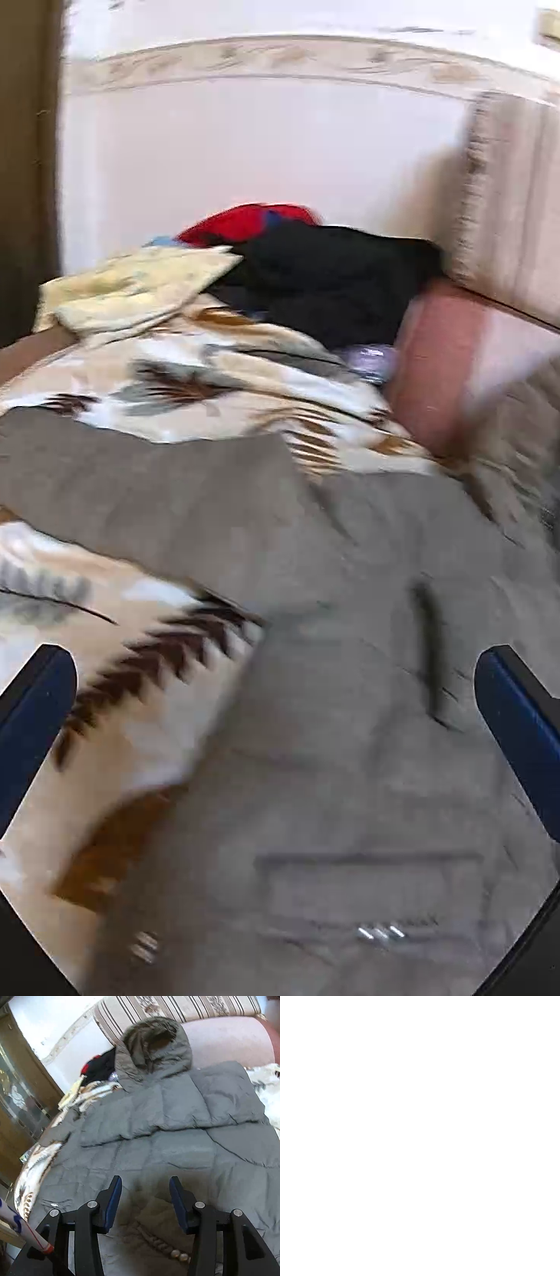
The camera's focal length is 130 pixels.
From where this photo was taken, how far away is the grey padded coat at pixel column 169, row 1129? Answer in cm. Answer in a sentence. The camera is separated from the grey padded coat at pixel column 169, row 1129 by 19.2 cm.
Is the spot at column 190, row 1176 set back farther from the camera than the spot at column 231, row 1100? no
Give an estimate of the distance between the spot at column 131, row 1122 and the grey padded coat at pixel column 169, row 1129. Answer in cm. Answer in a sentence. Between the spot at column 131, row 1122 and the grey padded coat at pixel column 169, row 1129, the distance is 7.2 cm.
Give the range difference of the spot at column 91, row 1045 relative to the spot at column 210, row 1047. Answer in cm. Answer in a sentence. From the viewpoint, the spot at column 91, row 1045 is farther than the spot at column 210, row 1047 by approximately 42.1 cm.
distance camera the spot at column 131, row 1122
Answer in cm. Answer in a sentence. From where the picture was taken, the spot at column 131, row 1122 is about 23.4 cm away.
